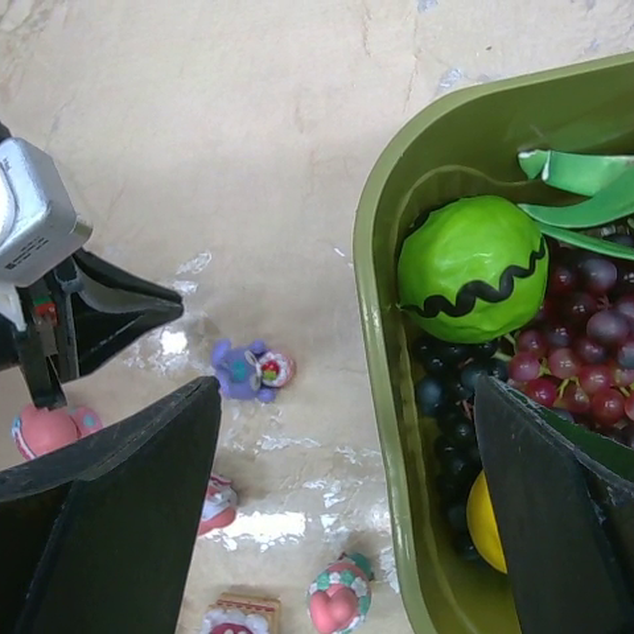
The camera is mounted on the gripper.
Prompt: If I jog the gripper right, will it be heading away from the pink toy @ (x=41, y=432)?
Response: Yes.

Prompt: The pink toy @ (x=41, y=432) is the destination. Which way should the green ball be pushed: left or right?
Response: left

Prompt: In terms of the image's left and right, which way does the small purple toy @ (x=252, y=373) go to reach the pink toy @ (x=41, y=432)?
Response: left

